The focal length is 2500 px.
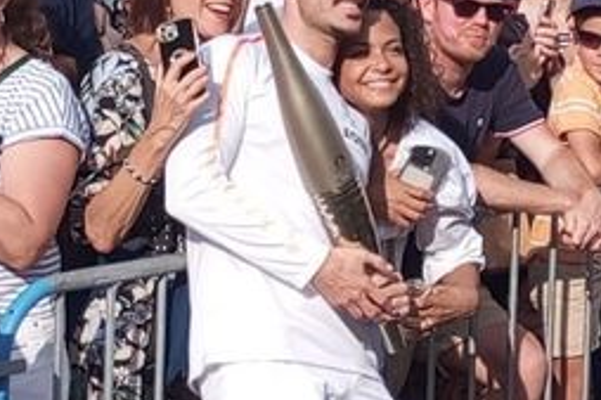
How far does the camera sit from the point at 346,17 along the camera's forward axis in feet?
17.9

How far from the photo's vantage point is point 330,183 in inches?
207

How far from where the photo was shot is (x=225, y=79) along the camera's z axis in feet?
17.6

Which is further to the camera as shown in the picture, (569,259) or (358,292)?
(569,259)

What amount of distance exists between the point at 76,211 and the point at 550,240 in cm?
129

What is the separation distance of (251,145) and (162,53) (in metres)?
0.39

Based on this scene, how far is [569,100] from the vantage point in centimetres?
674

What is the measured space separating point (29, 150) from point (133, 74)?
0.48 m

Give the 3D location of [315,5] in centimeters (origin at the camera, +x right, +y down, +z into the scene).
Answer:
(3, -42, 544)

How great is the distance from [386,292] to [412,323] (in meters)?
0.40

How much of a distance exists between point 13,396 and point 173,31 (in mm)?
867

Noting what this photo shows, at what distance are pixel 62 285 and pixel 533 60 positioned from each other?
2.03 meters

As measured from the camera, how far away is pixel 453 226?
5759 millimetres

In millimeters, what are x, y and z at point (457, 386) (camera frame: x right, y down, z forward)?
(397, 472, 6309)

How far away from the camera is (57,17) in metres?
6.33

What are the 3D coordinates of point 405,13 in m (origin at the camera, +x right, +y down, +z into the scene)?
(0.24, -0.43, 5.70)

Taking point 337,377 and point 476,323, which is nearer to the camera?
point 337,377

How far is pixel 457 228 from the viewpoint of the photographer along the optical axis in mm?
5766

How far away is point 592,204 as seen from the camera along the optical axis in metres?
6.16

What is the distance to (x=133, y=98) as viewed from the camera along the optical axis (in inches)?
230
